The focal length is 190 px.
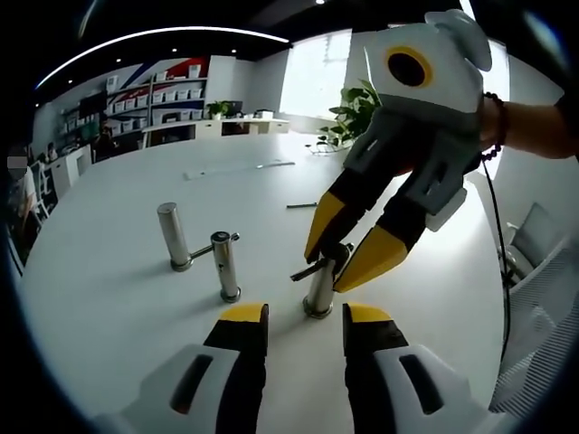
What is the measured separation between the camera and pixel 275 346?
116 millimetres

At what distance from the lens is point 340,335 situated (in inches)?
5.07

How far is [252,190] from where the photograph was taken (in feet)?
1.097

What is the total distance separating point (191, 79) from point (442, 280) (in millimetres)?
5503

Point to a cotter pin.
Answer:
(304,271)

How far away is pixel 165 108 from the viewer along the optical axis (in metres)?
3.177

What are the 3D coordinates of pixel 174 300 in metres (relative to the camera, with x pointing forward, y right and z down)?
(0.128, -0.110, 0.069)

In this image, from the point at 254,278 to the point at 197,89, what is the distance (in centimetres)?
537.4

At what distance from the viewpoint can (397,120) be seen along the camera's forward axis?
0.112 metres

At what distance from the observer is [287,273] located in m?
0.181

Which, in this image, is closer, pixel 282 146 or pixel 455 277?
pixel 455 277

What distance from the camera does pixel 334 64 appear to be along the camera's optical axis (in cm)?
252.6

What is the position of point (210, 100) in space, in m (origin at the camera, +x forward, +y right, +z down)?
(3.841, -2.370, -3.105)

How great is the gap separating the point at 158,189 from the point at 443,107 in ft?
1.389

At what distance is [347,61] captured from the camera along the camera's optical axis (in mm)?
2208

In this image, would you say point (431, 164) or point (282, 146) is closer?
point (431, 164)

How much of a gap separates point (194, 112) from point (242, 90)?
58.45 inches

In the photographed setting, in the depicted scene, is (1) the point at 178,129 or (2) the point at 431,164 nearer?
(2) the point at 431,164
